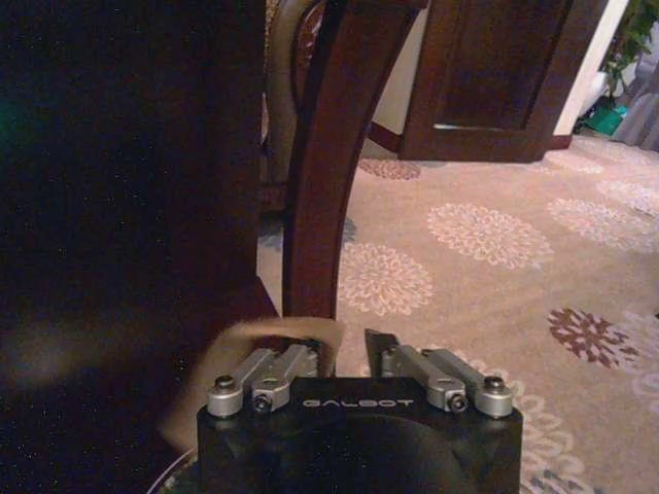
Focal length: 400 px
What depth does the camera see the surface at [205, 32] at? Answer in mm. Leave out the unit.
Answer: 589
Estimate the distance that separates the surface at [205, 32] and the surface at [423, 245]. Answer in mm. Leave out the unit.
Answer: 918
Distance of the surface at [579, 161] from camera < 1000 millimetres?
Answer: no
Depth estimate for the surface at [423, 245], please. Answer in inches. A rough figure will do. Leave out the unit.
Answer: 51
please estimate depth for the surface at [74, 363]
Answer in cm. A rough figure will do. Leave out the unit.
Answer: 67
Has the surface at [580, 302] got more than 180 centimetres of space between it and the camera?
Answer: no
